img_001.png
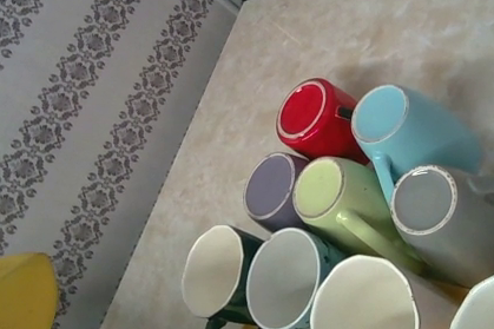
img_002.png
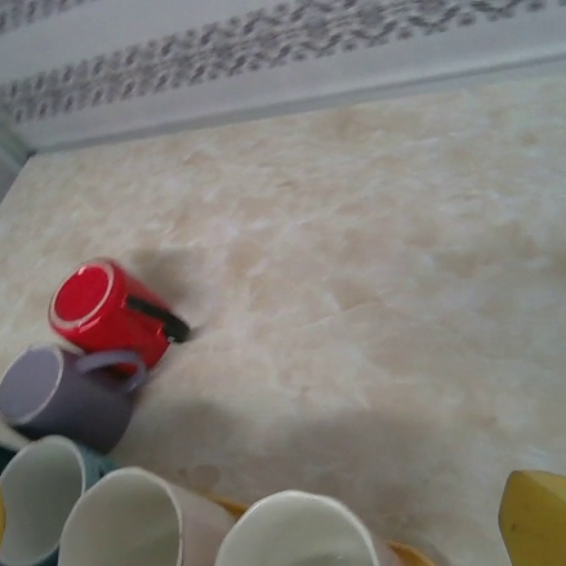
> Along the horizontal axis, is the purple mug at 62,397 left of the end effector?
yes
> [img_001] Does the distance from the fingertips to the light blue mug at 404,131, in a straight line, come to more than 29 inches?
no
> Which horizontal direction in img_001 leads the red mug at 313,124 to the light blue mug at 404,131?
right
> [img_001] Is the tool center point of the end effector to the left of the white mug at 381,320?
yes
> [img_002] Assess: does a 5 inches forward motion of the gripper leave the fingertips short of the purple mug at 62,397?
yes
